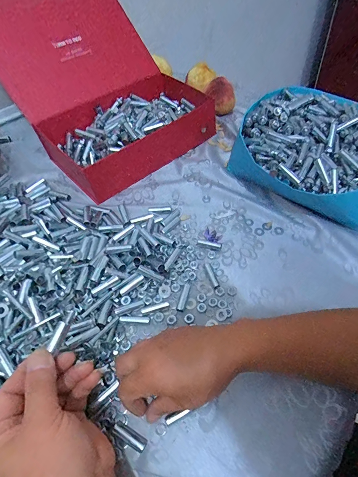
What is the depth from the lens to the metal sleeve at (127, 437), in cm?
31.1
